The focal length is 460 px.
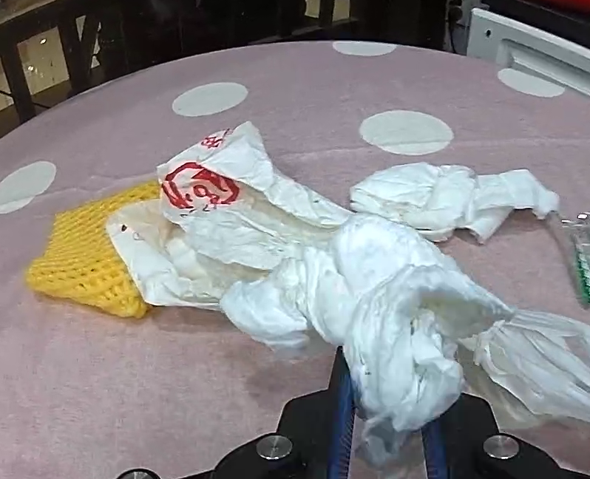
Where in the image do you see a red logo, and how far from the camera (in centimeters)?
[218,187], 25.2 centimeters

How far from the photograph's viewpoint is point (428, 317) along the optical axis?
0.105 metres

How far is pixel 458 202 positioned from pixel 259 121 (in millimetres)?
192

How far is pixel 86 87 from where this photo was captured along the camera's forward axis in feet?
3.079

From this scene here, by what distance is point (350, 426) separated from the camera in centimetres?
9.4

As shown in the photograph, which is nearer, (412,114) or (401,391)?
(401,391)

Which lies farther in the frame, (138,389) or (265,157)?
(265,157)

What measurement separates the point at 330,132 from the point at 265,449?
29.3 centimetres

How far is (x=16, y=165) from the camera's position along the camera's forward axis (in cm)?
36.6

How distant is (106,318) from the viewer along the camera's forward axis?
0.229 m

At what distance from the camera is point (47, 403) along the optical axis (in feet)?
0.630

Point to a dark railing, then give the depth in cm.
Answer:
(128, 16), 90.5 cm

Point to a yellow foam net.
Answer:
[90,260]

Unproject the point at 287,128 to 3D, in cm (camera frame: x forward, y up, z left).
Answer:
(35.4, 8.7, 0.8)

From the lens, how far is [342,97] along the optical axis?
0.390 m

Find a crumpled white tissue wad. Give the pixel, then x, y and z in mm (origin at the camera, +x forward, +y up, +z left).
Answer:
(394, 333), at (99, -21, -22)

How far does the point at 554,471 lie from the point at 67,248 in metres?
0.261

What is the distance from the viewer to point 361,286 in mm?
118

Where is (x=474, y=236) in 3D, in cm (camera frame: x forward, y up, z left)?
(24.3, 0.2, -10.1)

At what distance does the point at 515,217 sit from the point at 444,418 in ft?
0.689

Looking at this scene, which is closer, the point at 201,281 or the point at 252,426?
the point at 252,426

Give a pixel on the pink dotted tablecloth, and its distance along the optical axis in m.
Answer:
[90, 414], 0.188 m
